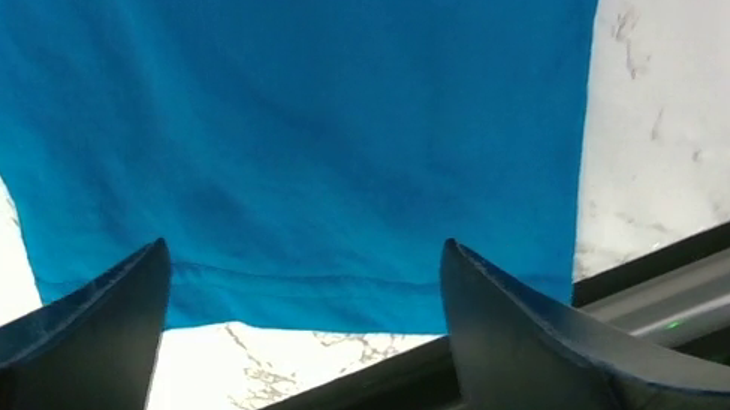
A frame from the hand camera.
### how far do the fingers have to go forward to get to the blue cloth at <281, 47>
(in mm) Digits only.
42

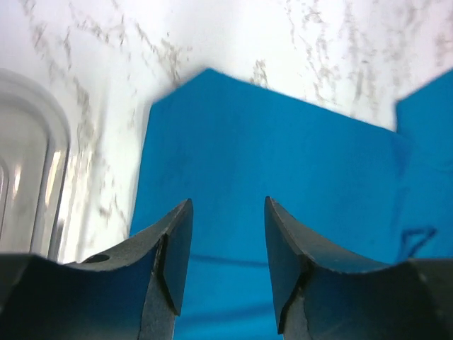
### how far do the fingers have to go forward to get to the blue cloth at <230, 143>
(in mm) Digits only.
150

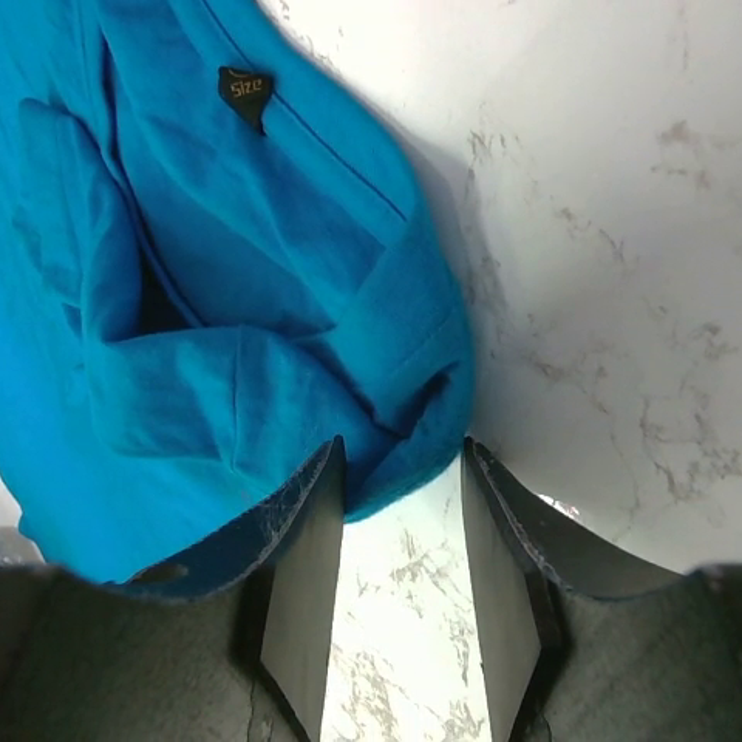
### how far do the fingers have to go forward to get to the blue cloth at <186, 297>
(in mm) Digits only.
79

